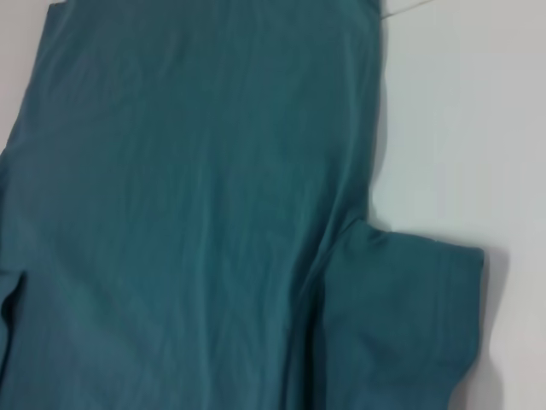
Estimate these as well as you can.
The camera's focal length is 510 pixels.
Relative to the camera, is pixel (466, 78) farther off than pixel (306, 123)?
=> No.
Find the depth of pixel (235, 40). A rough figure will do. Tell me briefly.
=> Depth: 0.47 m.
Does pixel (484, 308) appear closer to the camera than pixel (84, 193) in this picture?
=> Yes.
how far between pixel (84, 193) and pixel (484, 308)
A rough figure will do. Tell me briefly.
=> roughly 0.40 m
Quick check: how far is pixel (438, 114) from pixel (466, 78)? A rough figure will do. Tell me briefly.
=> Close to 0.03 m.
